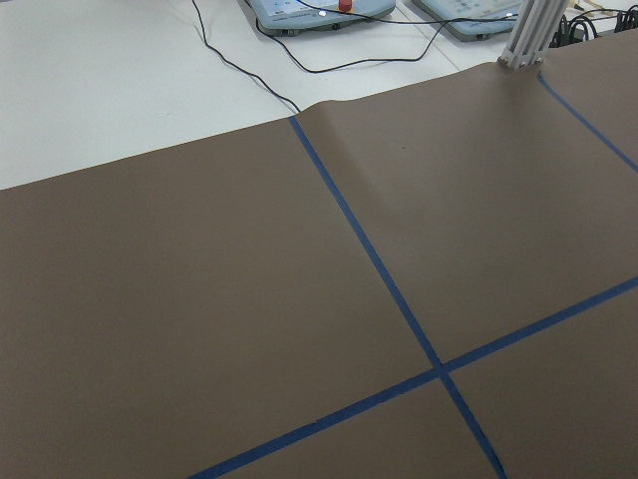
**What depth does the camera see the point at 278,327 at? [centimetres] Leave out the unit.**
47.3

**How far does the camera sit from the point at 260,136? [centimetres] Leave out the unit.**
63.1

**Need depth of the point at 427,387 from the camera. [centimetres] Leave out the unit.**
44.3

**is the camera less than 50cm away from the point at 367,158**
no

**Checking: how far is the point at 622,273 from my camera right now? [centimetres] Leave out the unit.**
52.6

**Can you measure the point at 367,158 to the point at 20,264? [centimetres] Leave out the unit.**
42.7

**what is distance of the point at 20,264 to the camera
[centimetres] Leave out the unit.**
50.3

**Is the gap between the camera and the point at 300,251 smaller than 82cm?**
yes

